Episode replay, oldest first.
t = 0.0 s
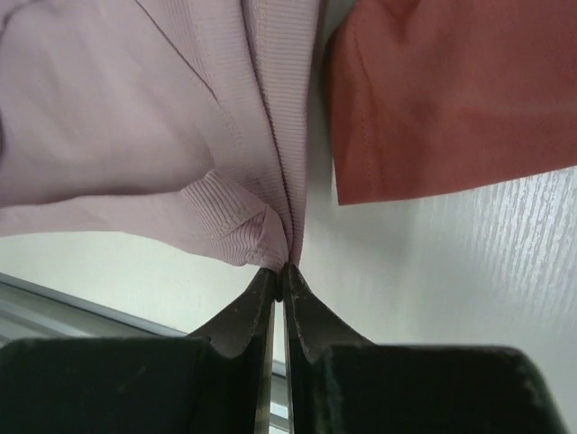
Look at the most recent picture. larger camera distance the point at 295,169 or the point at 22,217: point at 22,217
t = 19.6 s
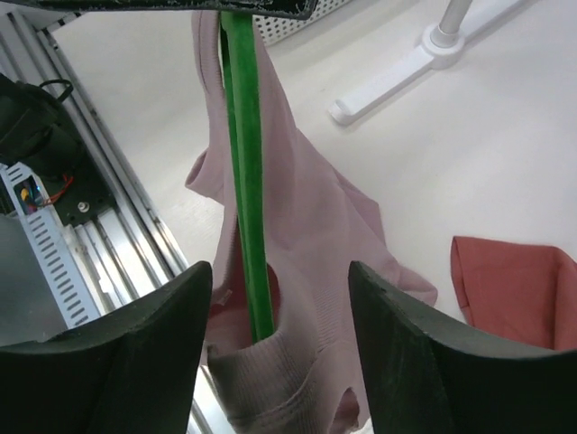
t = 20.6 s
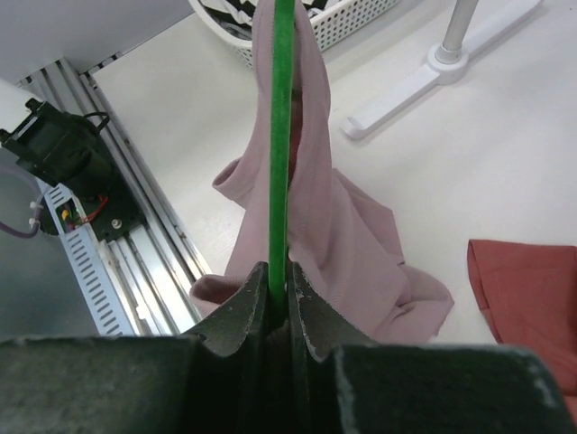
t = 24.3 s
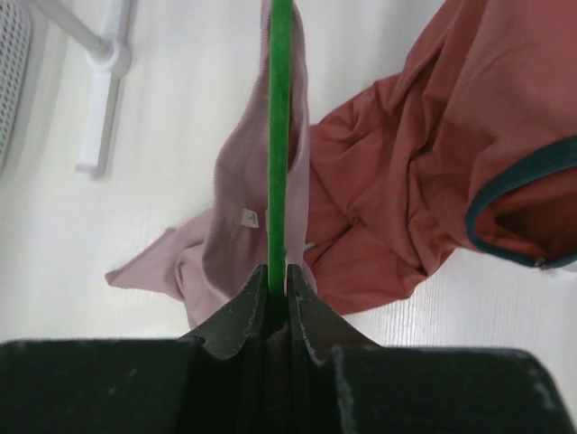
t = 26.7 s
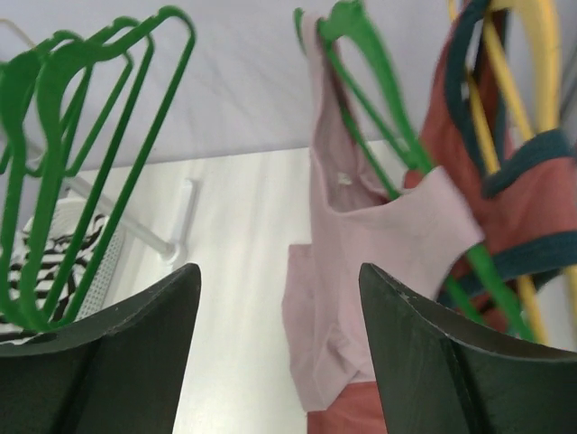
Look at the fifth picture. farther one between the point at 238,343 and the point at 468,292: point at 238,343
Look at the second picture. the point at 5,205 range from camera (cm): 46.5
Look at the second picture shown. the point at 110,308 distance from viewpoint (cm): 41.6
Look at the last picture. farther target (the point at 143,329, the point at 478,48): point at 478,48
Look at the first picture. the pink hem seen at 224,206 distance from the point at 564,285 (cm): 14.4
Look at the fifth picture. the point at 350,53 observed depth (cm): 59.3
